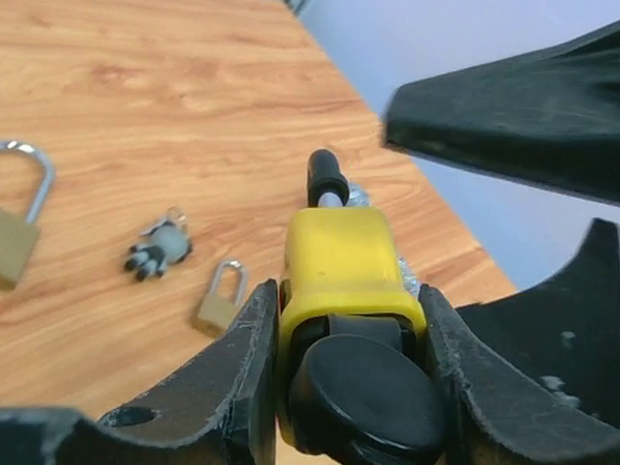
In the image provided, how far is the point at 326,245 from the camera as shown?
126 mm

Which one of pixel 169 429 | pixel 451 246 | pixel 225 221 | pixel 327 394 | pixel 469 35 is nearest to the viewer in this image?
pixel 169 429

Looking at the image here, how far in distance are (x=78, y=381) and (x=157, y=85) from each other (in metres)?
0.31

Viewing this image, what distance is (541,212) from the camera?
75.4cm

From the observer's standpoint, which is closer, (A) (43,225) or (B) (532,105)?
(B) (532,105)

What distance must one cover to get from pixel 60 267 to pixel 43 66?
197 mm

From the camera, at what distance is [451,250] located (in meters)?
0.70

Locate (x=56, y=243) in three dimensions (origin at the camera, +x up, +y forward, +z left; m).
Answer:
(-0.007, 0.407, 0.164)

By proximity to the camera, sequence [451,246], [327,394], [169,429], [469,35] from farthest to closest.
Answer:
1. [469,35]
2. [451,246]
3. [327,394]
4. [169,429]

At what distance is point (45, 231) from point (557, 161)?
14.96 inches

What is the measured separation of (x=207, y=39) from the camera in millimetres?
678

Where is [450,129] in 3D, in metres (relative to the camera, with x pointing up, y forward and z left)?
(0.016, 0.094, -0.022)

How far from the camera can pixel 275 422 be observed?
12.1 cm

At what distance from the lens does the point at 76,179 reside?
448 millimetres

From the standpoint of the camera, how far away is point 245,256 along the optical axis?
0.50 m

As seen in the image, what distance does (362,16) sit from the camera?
864mm

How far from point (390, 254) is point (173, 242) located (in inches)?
13.32

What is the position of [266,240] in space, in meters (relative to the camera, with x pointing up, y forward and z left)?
(-0.007, 0.524, 0.037)

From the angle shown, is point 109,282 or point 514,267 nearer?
point 109,282

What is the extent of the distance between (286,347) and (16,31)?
495 mm

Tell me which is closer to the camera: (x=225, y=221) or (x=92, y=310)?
(x=92, y=310)

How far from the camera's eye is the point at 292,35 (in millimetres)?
807

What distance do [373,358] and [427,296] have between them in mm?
40
